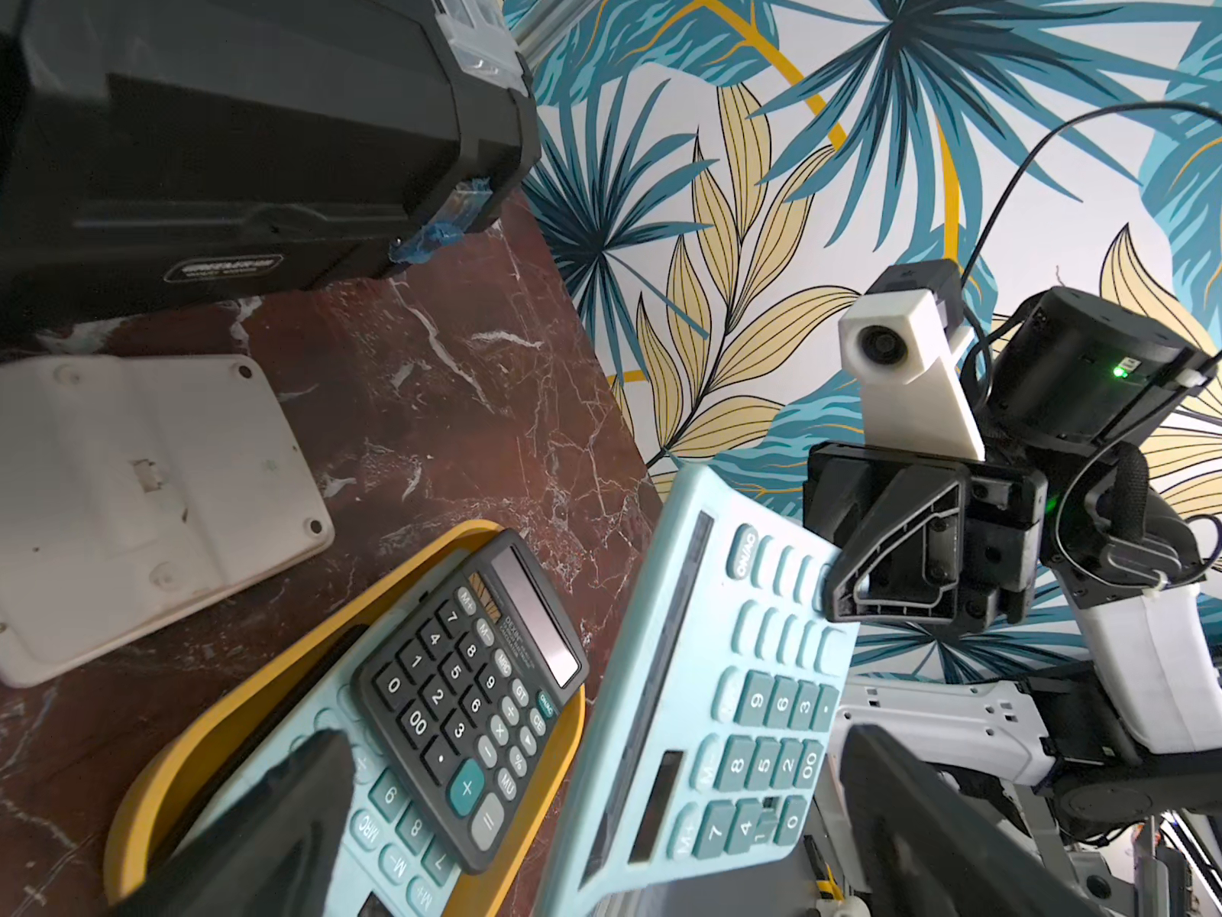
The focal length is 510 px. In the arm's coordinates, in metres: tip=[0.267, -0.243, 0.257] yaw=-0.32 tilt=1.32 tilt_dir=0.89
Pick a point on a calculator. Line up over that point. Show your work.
Calculator: at (467, 682)
Spot straight below the gripper: (167, 815)
Gap right in the picture ~ 0.116 m
Gap up in the picture ~ 0.067 m
Picture right, in the arm's axes = (cos(yaw), sin(yaw)) = (cos(-0.32), sin(-0.32)) = (0.949, -0.315)
Picture up, in the arm's axes = (-sin(yaw), cos(yaw)) = (0.315, 0.949)
Move = gap right * picture right + gap up * picture up = 0.116 * (0.949, -0.315) + 0.067 * (0.315, 0.949) = (0.131, 0.027) m
Goal = tip + move = (0.267, -0.243) + (0.131, 0.027) = (0.398, -0.216) m
Distance to move = sqrt(0.131**2 + 0.027**2) = 0.134 m
Lined up to begin with (within 0.02 m)? 0.134 >= 0.02, so no
